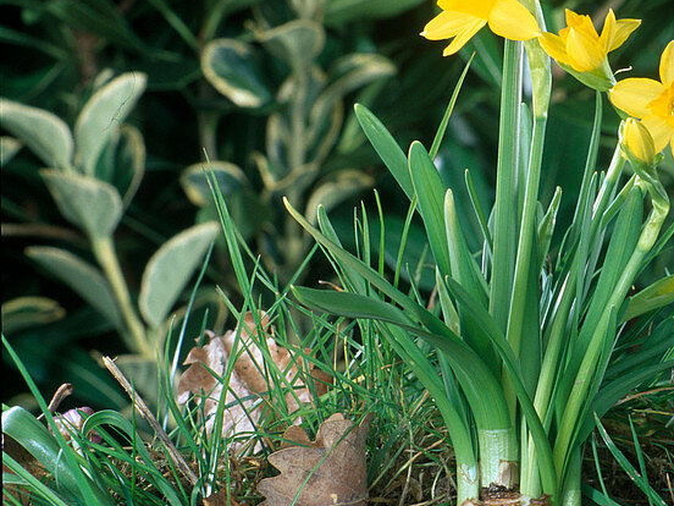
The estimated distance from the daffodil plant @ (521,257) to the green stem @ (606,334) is 1.2in.
